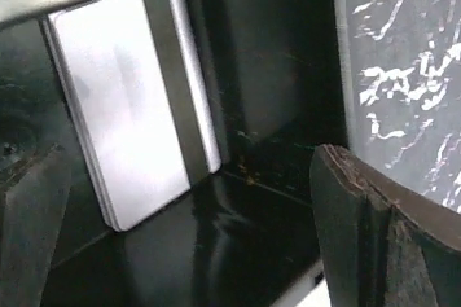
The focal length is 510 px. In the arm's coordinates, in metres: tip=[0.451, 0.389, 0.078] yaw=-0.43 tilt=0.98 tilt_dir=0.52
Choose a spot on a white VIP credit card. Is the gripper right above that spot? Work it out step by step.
White VIP credit card: at (128, 65)
Where the gripper would land: (104, 127)
Error right in the image ≈ 0.011 m
Error up in the image ≈ 0.022 m
Image right, in the arm's axes = (cos(yaw), sin(yaw)) = (cos(-0.43), sin(-0.43)) = (0.909, -0.417)
Image up, in the arm's axes = (-sin(yaw), cos(yaw)) = (0.417, 0.909)
Move = error right × image right + error up × image up = 0.011 × (0.909, -0.417) + 0.022 × (0.417, 0.909) = (0.019, 0.015) m
New position = tip + move = (0.451, 0.389) + (0.019, 0.015) = (0.470, 0.404) m
Distance to move = √(0.019² + 0.015²) = 0.024 m
Lined up (within 0.02 m)? 0.024 ≥ 0.02, so no
